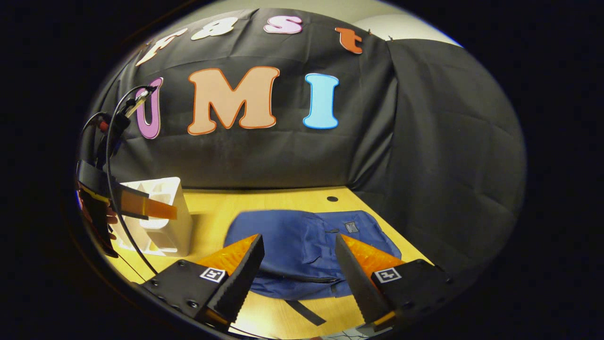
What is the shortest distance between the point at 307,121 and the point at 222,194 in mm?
533

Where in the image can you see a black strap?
(305, 312)

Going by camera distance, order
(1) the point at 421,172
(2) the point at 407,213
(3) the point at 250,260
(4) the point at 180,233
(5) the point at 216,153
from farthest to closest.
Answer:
1. (2) the point at 407,213
2. (1) the point at 421,172
3. (5) the point at 216,153
4. (4) the point at 180,233
5. (3) the point at 250,260

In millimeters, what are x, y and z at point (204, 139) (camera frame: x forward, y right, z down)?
(504, -396, -161)

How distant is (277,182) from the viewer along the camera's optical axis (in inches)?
27.21

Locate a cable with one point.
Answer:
[108,151]

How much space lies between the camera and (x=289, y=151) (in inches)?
25.24

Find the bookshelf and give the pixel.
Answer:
(163, 227)

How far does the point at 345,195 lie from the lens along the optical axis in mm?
692

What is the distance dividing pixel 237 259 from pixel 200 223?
446 mm

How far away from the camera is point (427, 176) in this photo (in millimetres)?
669

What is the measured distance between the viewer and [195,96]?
15.14 inches

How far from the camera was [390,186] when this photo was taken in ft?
2.979

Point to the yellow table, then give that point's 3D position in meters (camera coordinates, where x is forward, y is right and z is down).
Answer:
[213, 208], at (0.508, -0.350, 0.148)

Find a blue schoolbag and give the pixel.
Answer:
[302, 245]

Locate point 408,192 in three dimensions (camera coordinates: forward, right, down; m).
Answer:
(0.788, 0.665, 0.128)

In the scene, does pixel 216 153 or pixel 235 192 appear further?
pixel 235 192

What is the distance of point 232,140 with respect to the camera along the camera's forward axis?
552 mm

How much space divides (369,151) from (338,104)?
0.340 metres

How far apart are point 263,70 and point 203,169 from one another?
1.759ft

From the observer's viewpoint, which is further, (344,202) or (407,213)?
(407,213)

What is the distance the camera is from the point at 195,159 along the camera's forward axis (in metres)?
0.534
